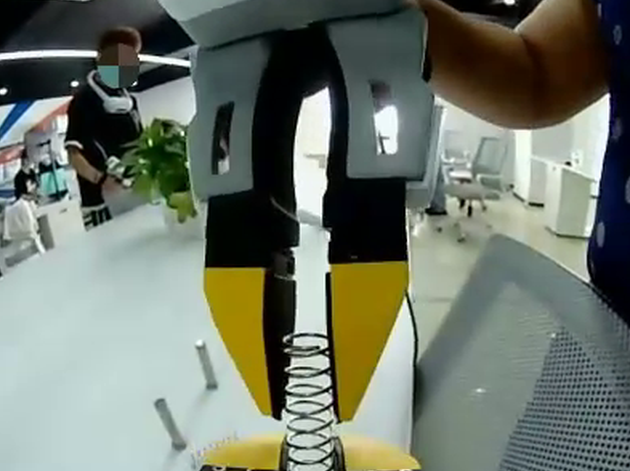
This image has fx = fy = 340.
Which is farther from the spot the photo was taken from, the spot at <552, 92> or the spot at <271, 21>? spot at <552, 92>
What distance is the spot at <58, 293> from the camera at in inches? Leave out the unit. 23.5
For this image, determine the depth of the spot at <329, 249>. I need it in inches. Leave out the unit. 3.6
